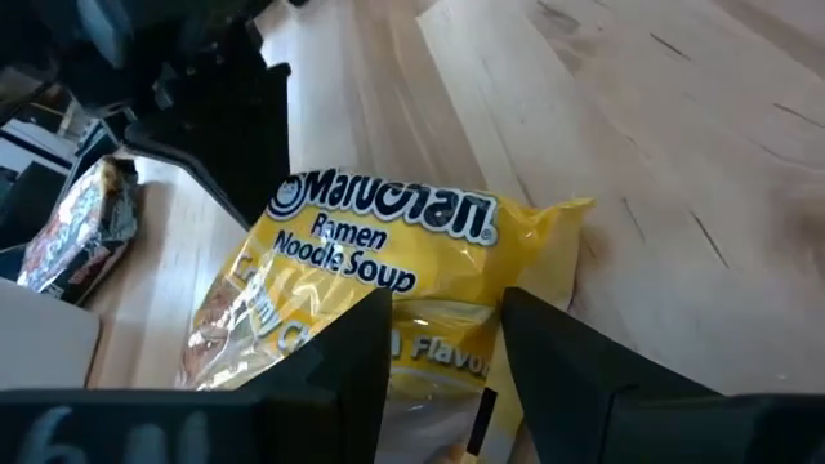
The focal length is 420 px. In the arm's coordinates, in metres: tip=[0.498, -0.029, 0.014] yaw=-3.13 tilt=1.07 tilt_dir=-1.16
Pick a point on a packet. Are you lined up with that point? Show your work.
Packet: pixel (388, 245)
Going straight down, the gripper lands at: (453, 308)
Error right in the picture ≈ -0.014 m
Error up in the picture ≈ 0.019 m
Picture right, in the arm's axes = (cos(yaw), sin(yaw)) = (cos(-3.13), sin(-3.13)) = (-1.000, -0.012)
Picture up, in the arm's axes = (-sin(yaw), cos(yaw)) = (0.012, -1.000)
Move = error right · picture right + error up · picture up = -0.014 · (-1.000, -0.012) + 0.019 · (0.012, -1.000) = (0.014, -0.019) m
New position = tip + move = (0.498, -0.029) + (0.014, -0.019) = (0.512, -0.048) m
Length of the move = √(0.014² + (-0.019)²) = 0.024 m
Lined up (within 0.02 m)? 0.024 ≥ 0.02, so no
